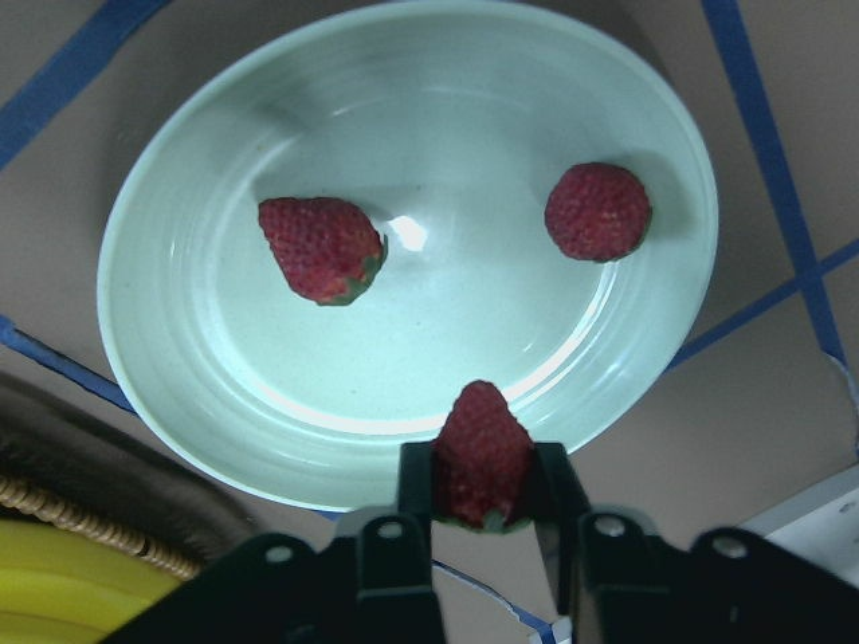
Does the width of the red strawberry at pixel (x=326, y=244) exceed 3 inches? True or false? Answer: false
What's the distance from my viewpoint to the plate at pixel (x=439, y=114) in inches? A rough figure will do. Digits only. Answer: 7
